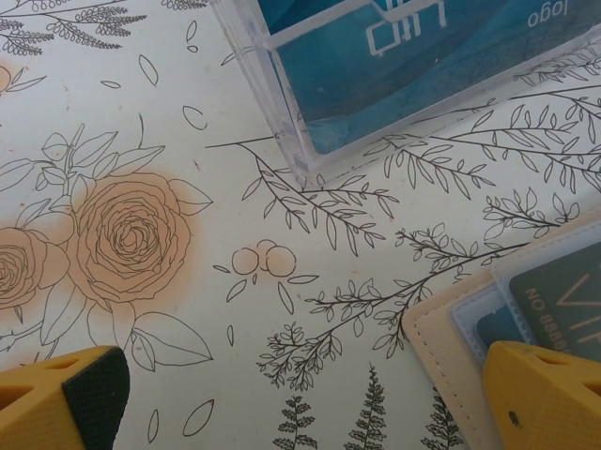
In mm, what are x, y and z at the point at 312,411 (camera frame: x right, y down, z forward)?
(4, 52, 102)

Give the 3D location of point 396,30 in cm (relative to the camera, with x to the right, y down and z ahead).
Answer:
(2.4, -4.6, 8.6)

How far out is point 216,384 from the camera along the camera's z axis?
10.6 centimetres

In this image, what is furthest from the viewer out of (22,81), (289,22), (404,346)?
(22,81)

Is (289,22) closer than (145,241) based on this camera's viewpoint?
Yes

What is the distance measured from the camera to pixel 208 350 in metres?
0.107

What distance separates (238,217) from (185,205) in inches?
0.69

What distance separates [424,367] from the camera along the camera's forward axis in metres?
0.102

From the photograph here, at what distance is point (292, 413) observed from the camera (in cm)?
10.3

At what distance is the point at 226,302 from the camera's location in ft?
0.358

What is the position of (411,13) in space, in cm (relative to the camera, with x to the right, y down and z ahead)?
(2.7, -4.9, 8.5)

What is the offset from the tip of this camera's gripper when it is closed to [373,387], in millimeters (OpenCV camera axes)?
(19, 10, 8)

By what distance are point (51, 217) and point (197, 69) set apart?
68 millimetres

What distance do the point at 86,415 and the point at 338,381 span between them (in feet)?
0.203

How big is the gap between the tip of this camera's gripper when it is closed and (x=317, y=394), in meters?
0.016

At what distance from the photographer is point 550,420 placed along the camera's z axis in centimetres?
7.0

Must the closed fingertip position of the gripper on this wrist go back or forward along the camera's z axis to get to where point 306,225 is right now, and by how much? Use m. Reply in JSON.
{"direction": "forward", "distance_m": 0.017}

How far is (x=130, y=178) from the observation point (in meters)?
0.118

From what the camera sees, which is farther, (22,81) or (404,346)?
(22,81)

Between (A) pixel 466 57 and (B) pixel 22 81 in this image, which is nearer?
(A) pixel 466 57

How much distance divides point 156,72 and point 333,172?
2.74 inches

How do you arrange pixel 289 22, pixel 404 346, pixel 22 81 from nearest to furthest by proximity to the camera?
pixel 289 22 < pixel 404 346 < pixel 22 81

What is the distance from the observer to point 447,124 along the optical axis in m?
0.112

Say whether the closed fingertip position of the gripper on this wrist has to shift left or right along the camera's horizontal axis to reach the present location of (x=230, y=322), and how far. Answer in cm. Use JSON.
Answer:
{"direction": "left", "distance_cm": 2.1}

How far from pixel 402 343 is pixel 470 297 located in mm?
23

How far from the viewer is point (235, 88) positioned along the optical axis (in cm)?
12.0
